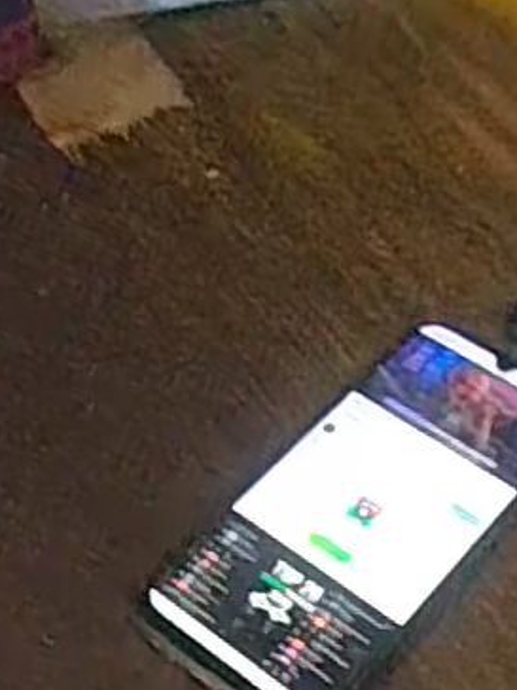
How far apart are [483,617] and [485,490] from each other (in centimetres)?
4.7

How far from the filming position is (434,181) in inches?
20.07

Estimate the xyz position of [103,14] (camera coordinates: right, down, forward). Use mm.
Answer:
(-75, -159, 586)

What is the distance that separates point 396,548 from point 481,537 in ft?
0.096

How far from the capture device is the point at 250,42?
0.580m

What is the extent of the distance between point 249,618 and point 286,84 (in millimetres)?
292

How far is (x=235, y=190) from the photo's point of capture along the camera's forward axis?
512 millimetres

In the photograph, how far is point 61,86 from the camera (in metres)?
0.558

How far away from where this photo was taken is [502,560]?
37.2 centimetres

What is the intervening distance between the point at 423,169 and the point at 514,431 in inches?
6.16

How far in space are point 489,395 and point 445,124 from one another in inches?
6.53

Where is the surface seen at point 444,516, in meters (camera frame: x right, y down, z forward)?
(0.063, 0.058, 0.379)

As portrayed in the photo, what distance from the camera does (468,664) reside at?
0.350 meters

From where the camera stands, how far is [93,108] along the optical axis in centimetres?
55.0

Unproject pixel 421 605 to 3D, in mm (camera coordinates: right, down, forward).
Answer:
(53, 84, 357)

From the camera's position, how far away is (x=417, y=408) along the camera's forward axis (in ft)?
1.350

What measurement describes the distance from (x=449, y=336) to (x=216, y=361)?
3.62 inches

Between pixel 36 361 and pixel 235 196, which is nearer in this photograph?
pixel 36 361

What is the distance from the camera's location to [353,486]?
1.274 ft
